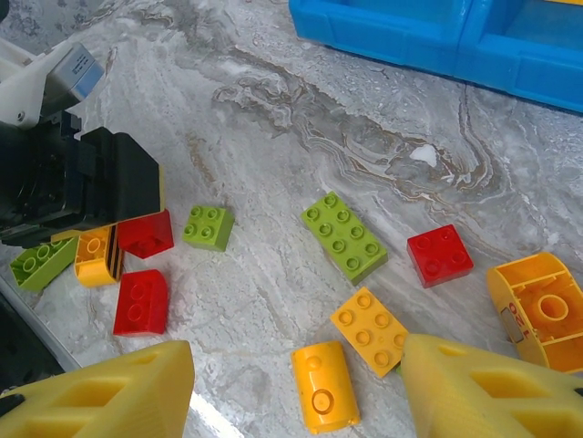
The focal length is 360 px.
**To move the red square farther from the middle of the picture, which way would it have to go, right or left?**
right

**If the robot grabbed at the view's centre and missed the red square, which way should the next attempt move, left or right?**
right

